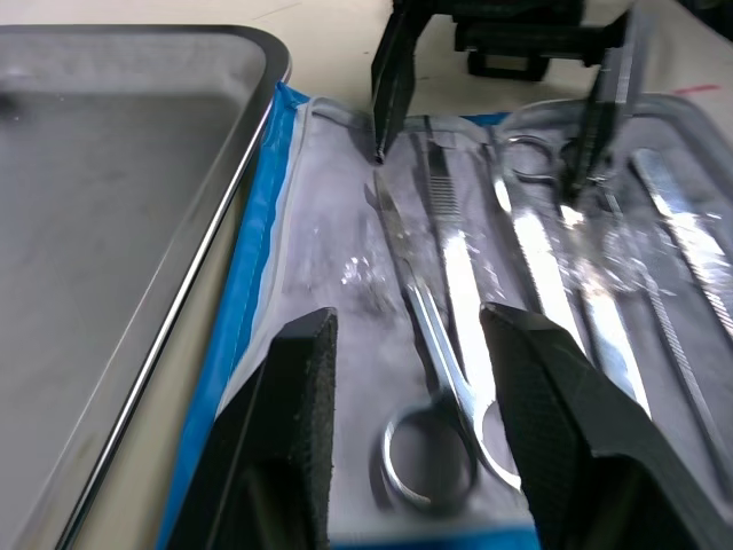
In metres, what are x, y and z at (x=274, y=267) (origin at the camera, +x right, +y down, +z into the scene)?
(-0.029, -0.002, 0.141)

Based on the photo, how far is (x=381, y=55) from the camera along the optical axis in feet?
0.58

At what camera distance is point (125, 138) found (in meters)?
0.22

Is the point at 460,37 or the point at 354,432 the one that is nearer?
the point at 354,432

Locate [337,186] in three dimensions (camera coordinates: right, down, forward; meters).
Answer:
(-0.011, -0.033, 0.169)

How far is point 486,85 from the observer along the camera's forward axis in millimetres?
213

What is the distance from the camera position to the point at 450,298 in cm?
13.7

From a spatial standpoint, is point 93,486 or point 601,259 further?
point 601,259

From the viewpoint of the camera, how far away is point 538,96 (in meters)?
0.20

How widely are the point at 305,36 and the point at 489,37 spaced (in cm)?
11.8

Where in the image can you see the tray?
(139, 229)

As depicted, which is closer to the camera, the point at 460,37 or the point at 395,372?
the point at 395,372

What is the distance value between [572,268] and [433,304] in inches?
1.85

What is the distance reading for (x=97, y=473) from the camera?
104 millimetres

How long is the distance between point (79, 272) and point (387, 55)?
144mm

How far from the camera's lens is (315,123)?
0.628 feet

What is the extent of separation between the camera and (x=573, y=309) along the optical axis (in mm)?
134

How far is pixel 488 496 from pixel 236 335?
2.97 inches
